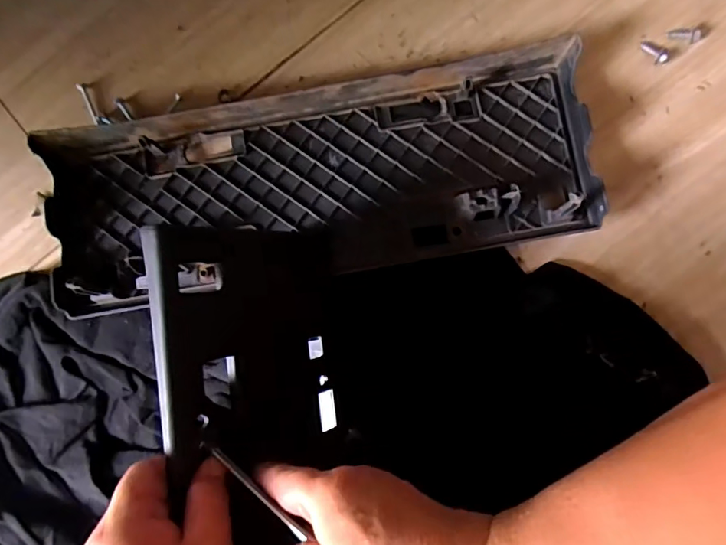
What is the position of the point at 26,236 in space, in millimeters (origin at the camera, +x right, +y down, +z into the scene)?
(-317, -34, 463)

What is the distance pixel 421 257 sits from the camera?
0.430 metres

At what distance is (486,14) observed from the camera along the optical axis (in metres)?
0.450

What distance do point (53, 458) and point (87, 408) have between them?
5.5 cm

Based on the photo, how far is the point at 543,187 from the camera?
0.425 m

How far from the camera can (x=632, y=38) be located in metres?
0.448

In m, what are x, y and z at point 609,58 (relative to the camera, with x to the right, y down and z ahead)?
(0.226, -0.196, 0.451)

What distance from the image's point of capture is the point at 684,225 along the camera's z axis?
446mm

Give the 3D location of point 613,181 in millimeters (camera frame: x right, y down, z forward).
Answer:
(228, -83, 447)

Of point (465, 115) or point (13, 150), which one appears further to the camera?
point (13, 150)

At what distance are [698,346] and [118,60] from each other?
59.6cm

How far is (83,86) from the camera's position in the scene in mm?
460

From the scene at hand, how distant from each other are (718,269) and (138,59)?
0.571 metres

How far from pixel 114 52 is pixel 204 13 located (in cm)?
9.4

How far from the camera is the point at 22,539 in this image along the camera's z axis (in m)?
0.433

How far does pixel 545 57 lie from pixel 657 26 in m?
0.121

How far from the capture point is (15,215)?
0.459 m

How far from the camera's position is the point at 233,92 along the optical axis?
0.457 metres

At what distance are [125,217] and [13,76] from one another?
187mm
